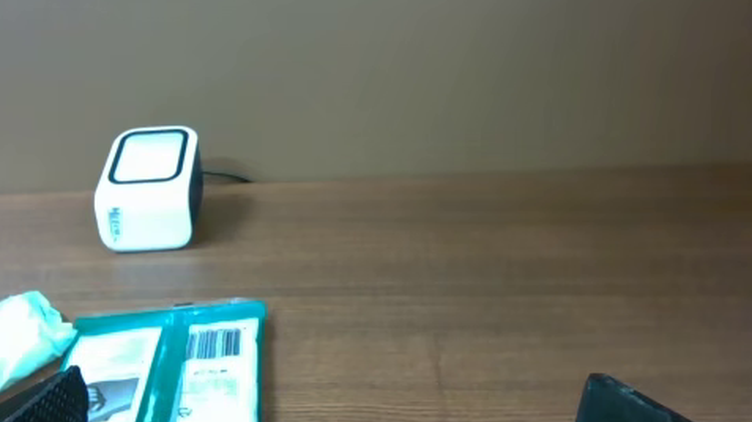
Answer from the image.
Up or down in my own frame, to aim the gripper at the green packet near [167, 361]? down
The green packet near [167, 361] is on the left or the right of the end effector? left
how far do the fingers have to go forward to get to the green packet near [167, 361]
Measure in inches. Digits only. 7.4
